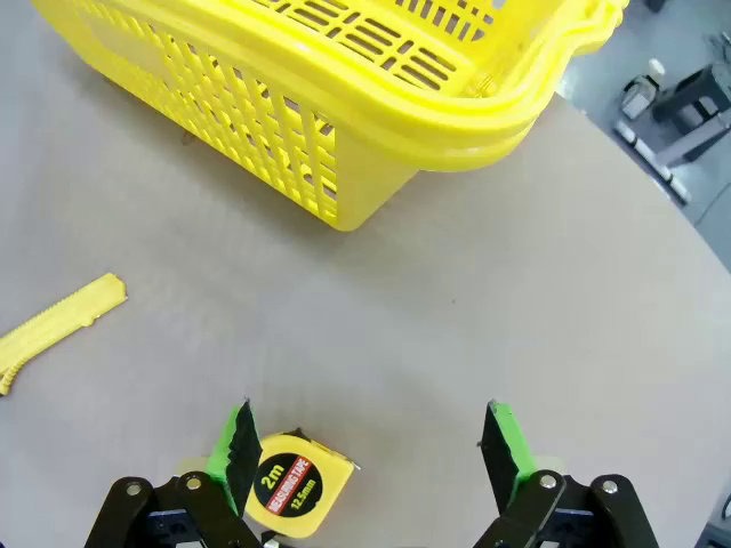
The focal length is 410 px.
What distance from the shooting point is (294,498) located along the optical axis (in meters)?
0.21

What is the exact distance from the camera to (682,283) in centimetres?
30.1

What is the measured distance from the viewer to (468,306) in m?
0.27

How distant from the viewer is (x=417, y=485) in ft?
0.79

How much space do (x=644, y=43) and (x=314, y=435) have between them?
2638 mm

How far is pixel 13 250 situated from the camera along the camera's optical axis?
0.23 m

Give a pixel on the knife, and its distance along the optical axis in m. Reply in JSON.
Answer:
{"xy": [57, 331], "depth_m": 0.218}

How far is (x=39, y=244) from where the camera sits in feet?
0.77

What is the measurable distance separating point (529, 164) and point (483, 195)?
0.172ft

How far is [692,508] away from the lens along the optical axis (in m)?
0.26

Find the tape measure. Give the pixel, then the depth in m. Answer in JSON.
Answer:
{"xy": [288, 485], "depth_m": 0.212}

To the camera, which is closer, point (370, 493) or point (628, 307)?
point (370, 493)

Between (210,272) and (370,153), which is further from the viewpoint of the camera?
(210,272)

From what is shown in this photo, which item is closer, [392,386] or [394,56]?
[392,386]

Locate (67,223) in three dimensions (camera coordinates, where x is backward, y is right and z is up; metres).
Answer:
(-0.241, -0.213, 0.043)

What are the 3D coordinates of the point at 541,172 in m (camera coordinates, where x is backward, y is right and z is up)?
(-0.297, 0.137, 0.086)

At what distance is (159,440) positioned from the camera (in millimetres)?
225

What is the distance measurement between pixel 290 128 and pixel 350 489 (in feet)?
0.68
